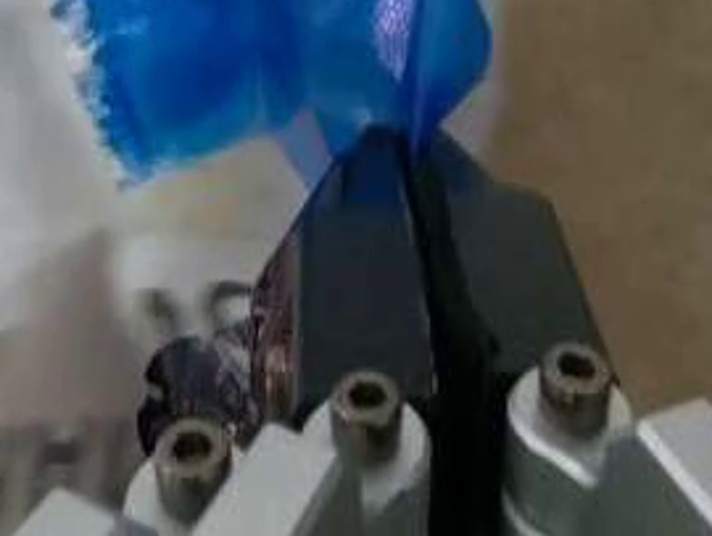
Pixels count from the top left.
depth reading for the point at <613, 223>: 18.3 inches
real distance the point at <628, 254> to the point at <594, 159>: 1.8 inches
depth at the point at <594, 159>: 18.9 inches
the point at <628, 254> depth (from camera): 18.0 inches
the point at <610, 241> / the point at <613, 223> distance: 0.3 inches
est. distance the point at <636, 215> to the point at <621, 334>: 1.9 inches
